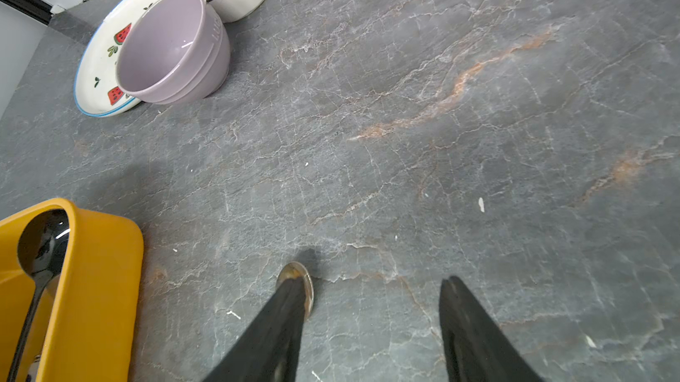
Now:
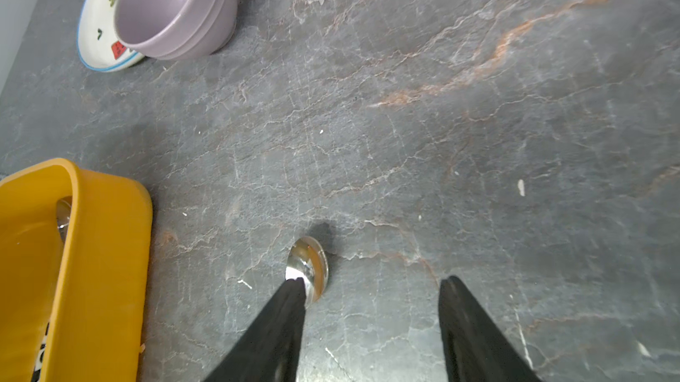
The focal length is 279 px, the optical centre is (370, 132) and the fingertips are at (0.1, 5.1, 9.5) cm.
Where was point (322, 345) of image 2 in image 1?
[308, 369]
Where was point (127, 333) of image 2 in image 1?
[114, 373]
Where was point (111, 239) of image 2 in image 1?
[102, 276]
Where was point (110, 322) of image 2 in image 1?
[97, 362]
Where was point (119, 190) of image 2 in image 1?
[113, 227]
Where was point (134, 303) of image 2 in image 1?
[123, 341]
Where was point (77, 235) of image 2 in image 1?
[71, 270]
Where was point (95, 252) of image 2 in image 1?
[86, 289]
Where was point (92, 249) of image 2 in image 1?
[84, 286]
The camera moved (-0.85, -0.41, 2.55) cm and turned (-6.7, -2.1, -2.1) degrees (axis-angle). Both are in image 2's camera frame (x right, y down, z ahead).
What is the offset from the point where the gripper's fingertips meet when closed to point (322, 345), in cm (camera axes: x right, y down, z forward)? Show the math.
In image 1: (308, 369)
Lens distortion: small
Corrected for the turn = (308, 369) rotated by (6.7, 2.1, 2.1) degrees = (316, 314)
Disparity in y = 314 - 345 = -31 px
Pixels from centre = 314 - 132 = 182 px
Depth = (focal length * move down - pixels from centre * move ahead) / disparity = (279 * (-0.41) - 182 * 2.55) / (-31) = (-114.39 - 464.1) / (-31) = -578.49 / (-31) = 18.7 cm
Right of the camera ~ -3.3 cm
Down from the camera ~ 13.4 cm
From the fingertips = (right, down, depth) - fingertips = (-3.3, 13.4, 18.7) - (0.1, 5.1, 9.5) = (-3.4, 8.3, 9.2) cm
Between the fingers? no
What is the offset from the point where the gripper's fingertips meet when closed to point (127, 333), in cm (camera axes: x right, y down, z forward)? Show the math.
In image 1: (114, 373)
Lens distortion: small, but non-square pixels can throw off triangulation
Depth ~ 21.7 cm
Right of the camera ~ -19.0 cm
Down from the camera ~ 14.7 cm
From the fingertips = (right, down, depth) - fingertips = (-19.0, 14.7, 21.7) - (0.1, 5.1, 9.5) = (-19.1, 9.6, 12.2) cm
Between the fingers? no
